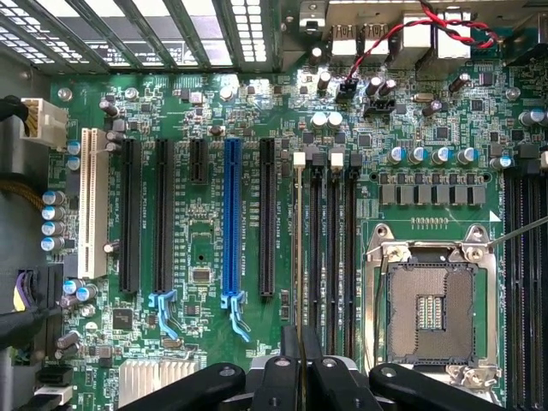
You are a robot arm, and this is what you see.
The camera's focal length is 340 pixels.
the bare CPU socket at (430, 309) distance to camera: 197mm
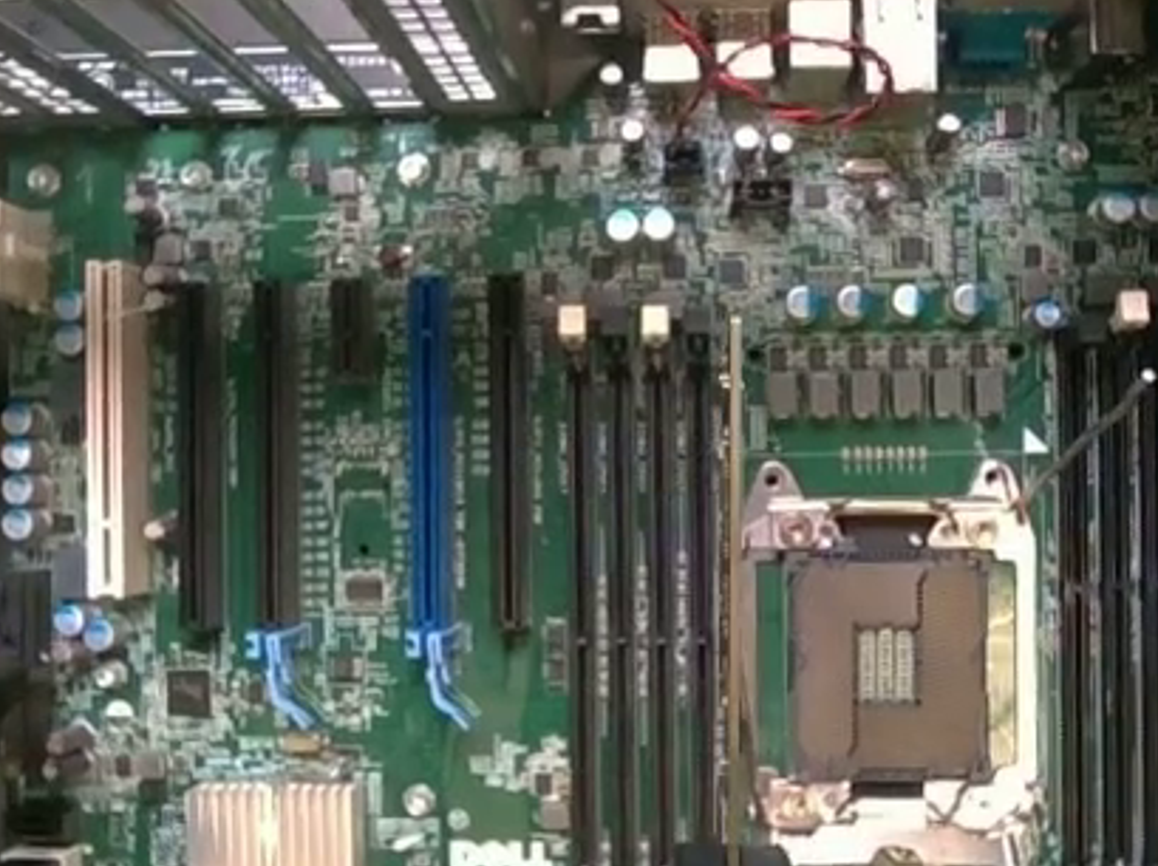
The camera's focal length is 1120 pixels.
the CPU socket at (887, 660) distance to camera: 287mm
